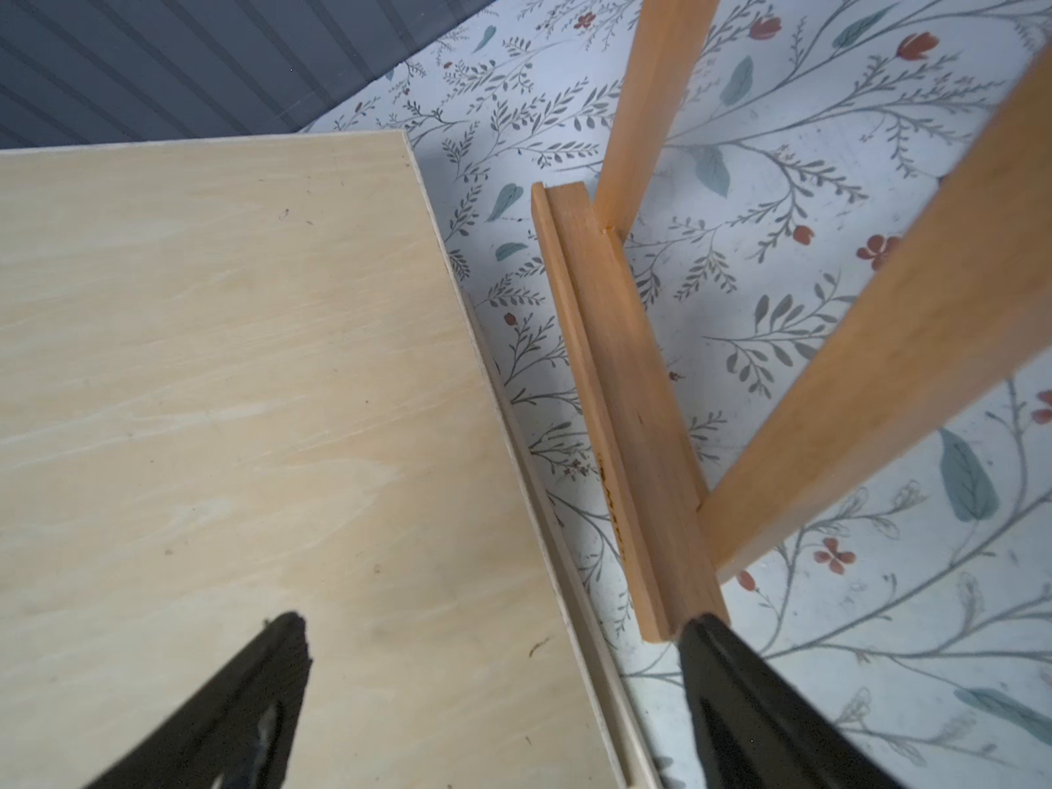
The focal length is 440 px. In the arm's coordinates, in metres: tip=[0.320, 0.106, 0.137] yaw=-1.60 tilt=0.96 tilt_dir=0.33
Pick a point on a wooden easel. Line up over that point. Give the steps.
Wooden easel: at (1013, 302)
Where the gripper would land: (627, 616)
Offset right in the picture ≈ 0.083 m
Offset up in the picture ≈ 0.038 m
Picture right, in the arm's axes = (cos(yaw), sin(yaw)) = (cos(-1.60), sin(-1.60)) = (-0.029, -1.000)
Picture up, in the arm's axes = (-sin(yaw), cos(yaw)) = (1.000, -0.029)
Move = offset right · picture right + offset up · picture up = 0.083 · (-0.029, -1.000) + 0.038 · (1.000, -0.029) = (0.036, -0.084) m
Target = tip + move = (0.320, 0.106) + (0.036, -0.084) = (0.356, 0.022) m
Distance to move = √(0.036² + (-0.084)²) = 0.091 m
Lined up before the move (within 0.02 m)? 0.091 ≥ 0.02, so no
